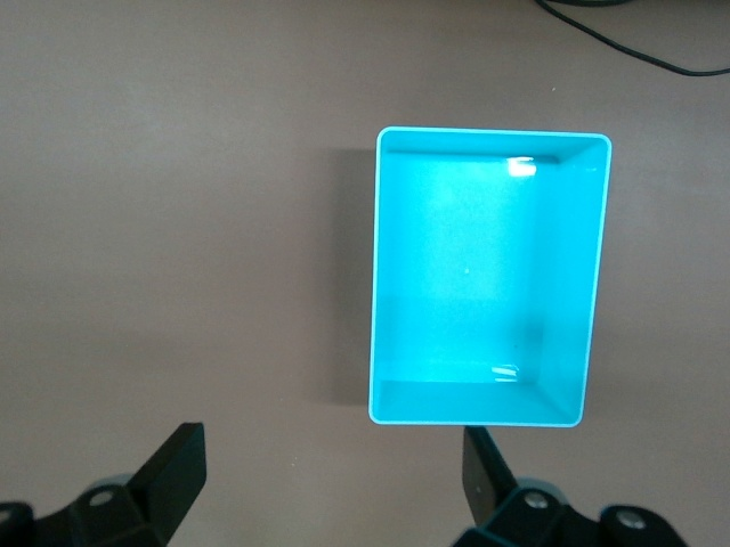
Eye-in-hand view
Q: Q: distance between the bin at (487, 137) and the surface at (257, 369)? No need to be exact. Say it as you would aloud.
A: forty centimetres
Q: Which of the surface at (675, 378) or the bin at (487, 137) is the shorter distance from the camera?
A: the bin at (487, 137)
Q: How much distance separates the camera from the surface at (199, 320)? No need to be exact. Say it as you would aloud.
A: fifty-six centimetres
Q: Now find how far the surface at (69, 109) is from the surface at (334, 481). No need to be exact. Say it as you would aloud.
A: fifty-eight centimetres
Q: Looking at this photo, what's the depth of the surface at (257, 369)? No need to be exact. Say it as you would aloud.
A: fifty-eight centimetres
